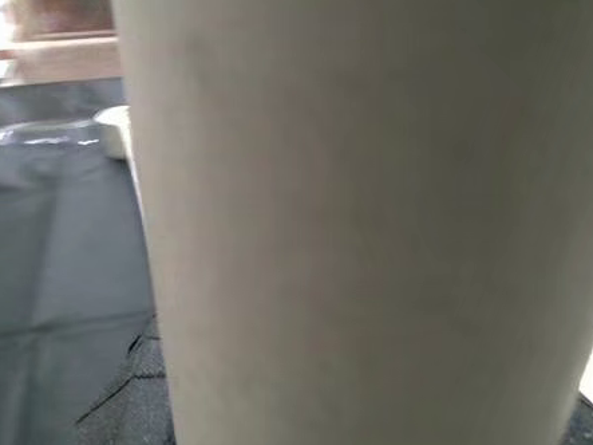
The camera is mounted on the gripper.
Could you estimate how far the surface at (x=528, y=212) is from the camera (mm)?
42 mm
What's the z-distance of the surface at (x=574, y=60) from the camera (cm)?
3.8 cm
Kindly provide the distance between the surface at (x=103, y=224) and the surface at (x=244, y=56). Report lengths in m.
0.342 m
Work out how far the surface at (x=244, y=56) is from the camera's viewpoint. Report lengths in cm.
3.9 cm
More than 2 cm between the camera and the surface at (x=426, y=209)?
yes
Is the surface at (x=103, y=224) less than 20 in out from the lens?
yes
